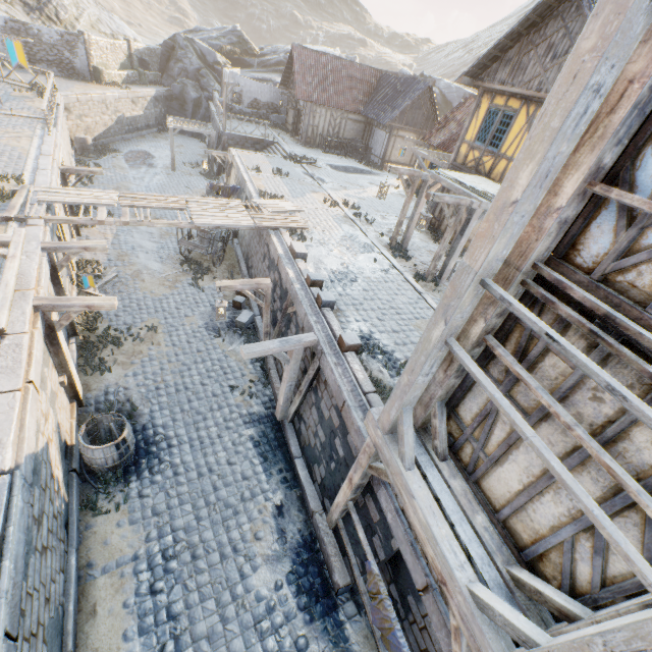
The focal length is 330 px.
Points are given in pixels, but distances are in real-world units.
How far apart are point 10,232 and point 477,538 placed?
1205 centimetres

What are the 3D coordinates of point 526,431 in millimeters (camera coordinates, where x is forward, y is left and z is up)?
(2922, -1794, -945)

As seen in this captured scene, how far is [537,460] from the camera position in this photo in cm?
373

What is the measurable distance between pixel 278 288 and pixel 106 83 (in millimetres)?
30282

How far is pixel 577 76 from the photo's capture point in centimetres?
232

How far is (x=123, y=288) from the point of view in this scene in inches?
505

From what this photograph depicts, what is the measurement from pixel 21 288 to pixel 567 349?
9.40 m

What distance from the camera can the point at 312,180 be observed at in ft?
61.2

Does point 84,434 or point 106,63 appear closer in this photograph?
point 84,434

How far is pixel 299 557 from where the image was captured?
22.3 ft

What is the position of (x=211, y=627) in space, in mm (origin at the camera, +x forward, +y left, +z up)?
(5680, 1997, -5245)

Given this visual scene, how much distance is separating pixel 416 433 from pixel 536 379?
6.67 ft

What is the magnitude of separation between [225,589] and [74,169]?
16.0m

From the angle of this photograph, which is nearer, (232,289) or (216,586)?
(216,586)

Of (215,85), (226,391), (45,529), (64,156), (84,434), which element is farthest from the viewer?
(215,85)

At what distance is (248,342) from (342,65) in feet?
84.7

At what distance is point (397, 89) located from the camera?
2434 centimetres

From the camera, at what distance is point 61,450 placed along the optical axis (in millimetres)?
6855

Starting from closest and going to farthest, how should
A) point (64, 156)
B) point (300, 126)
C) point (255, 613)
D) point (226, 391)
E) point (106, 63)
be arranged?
point (255, 613), point (226, 391), point (64, 156), point (300, 126), point (106, 63)

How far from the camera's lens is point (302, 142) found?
2616 cm

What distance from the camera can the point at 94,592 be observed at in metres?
5.88

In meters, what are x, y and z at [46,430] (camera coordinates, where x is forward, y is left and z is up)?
(6.11, 5.24, -1.96)

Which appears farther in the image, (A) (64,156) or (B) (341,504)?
(A) (64,156)
